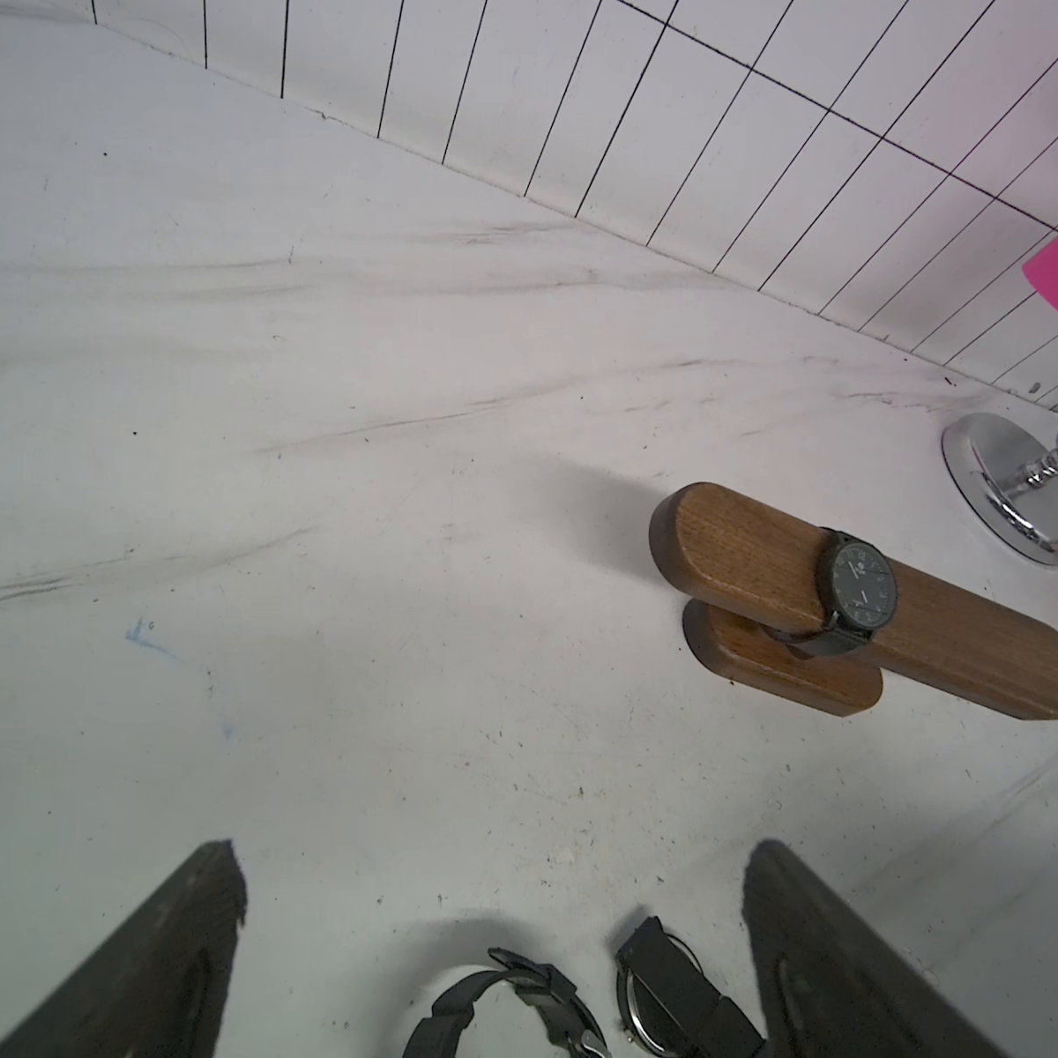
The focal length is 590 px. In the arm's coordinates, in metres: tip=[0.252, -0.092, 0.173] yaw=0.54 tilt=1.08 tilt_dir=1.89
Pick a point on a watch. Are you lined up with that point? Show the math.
Watch: pixel (852, 570)
Spot straight below the gripper: (319, 904)
Offset right in the image: about 0.208 m
Offset up in the image: about 0.124 m
Image right, in the arm's axes = (cos(yaw), sin(yaw)) = (cos(0.54), sin(0.54)) = (0.858, 0.514)
Image up, in the arm's axes = (-sin(yaw), cos(yaw)) = (-0.514, 0.858)
Move = offset right * image right + offset up * image up = 0.208 * (0.858, 0.514) + 0.124 * (-0.514, 0.858) = (0.115, 0.213) m
Goal = tip + move = (0.252, -0.092) + (0.115, 0.213) = (0.367, 0.121) m
Distance to move = sqrt(0.115^2 + 0.213^2) = 0.242 m
Lined up (within 0.02 m)? 0.242 >= 0.02, so no
